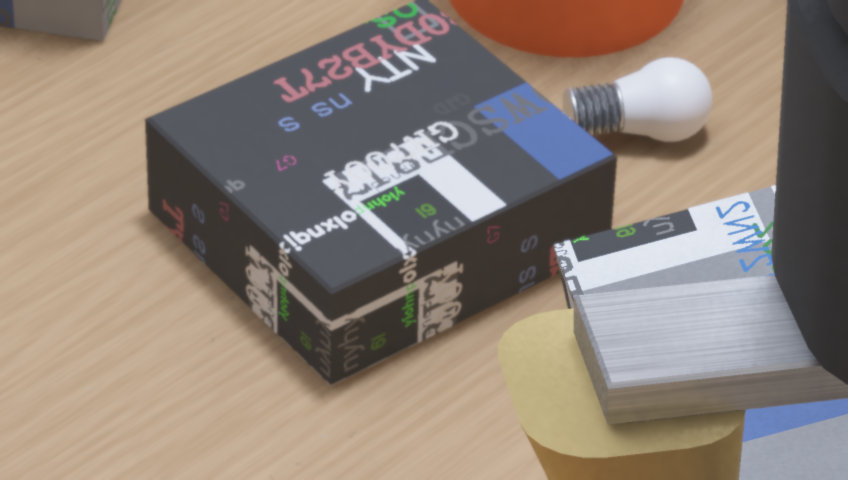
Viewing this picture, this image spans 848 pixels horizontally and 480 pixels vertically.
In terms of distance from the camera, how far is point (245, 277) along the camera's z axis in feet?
2.506

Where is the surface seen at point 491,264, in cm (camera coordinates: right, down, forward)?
(1.5, 0.5, 76.1)

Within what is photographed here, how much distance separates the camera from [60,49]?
83.7cm

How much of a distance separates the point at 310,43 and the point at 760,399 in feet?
1.496

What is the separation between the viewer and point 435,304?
75.7 centimetres

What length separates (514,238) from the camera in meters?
0.761

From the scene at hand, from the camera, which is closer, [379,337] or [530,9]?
[379,337]

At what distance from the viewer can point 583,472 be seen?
391 mm

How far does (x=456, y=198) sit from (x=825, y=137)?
379 mm

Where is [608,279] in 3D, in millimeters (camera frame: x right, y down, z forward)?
(27, 6, 499)

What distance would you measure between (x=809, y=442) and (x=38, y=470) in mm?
300

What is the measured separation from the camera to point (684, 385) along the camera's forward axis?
39.2 centimetres

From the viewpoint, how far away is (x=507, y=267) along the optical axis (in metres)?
0.766

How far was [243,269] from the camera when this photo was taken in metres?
0.763

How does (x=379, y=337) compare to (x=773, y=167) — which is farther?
(x=773, y=167)

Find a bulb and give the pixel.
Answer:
[645,102]

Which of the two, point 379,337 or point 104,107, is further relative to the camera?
point 104,107

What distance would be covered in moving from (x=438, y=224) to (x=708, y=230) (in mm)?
248
